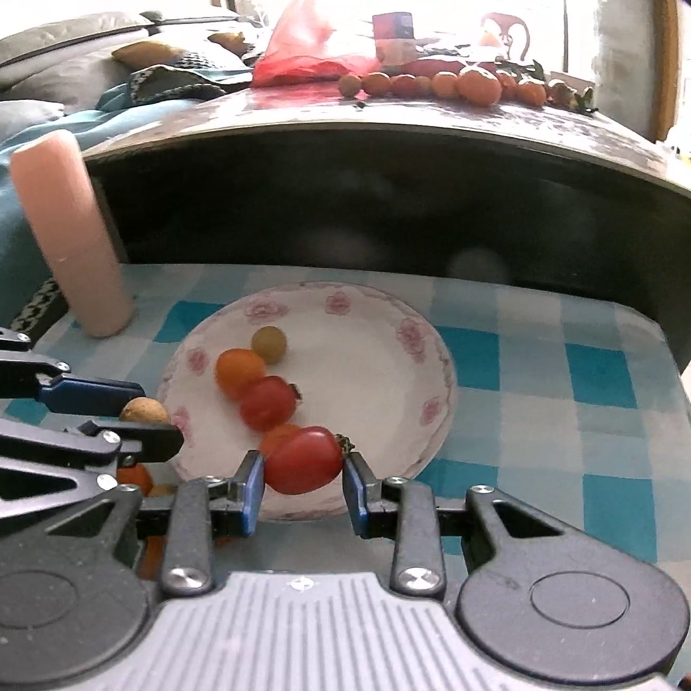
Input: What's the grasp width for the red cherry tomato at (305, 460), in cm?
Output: The red cherry tomato at (305, 460): about 2.9 cm.
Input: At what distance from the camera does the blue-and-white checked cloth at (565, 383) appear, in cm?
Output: Looks like 23.1 cm.
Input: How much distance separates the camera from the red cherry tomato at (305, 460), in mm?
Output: The red cherry tomato at (305, 460) sits about 134 mm away.
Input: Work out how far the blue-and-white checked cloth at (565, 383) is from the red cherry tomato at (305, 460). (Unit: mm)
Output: Roughly 208 mm in a straight line.
